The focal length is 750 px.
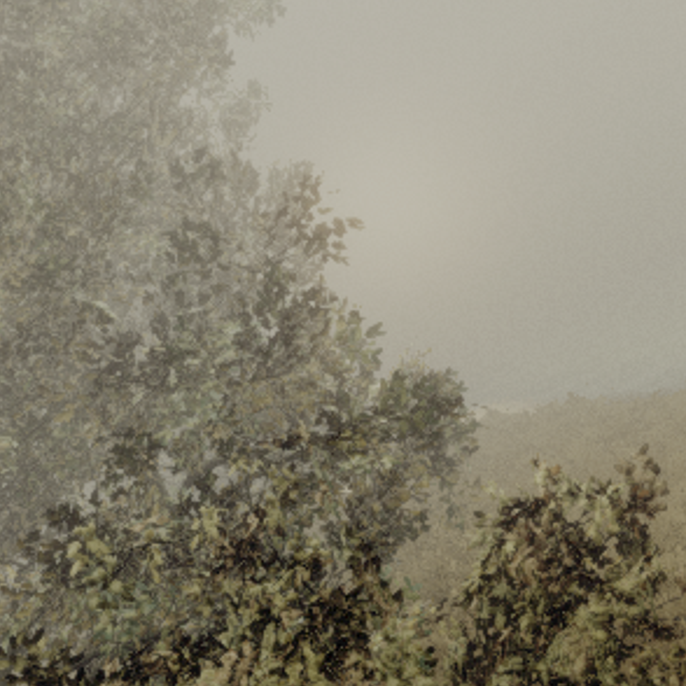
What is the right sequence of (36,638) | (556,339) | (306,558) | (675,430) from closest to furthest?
(306,558) → (36,638) → (675,430) → (556,339)

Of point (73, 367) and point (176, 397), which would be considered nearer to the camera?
point (176, 397)

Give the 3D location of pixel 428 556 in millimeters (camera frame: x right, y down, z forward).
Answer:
(1832, 4632, 16760)

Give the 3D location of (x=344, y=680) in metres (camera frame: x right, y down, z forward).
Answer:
(0.00, 2.51, 5.75)

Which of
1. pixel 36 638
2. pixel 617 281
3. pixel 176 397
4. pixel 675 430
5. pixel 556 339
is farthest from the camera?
pixel 617 281

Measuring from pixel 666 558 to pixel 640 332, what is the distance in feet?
99.8

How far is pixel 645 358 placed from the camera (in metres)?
32.2

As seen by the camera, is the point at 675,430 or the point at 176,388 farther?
the point at 675,430

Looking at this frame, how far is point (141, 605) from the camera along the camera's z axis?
781cm

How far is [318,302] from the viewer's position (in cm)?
935

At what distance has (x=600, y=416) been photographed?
75.8 ft

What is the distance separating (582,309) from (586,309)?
5.90ft

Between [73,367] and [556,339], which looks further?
[556,339]

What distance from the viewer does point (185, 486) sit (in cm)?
1224

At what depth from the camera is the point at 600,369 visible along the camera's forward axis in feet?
111

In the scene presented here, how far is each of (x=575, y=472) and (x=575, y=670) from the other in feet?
41.3

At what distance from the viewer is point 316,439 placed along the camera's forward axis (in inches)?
366

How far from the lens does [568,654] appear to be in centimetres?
732

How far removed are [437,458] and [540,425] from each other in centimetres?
1136

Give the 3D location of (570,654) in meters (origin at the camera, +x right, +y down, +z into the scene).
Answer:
(2.11, 2.89, 7.26)
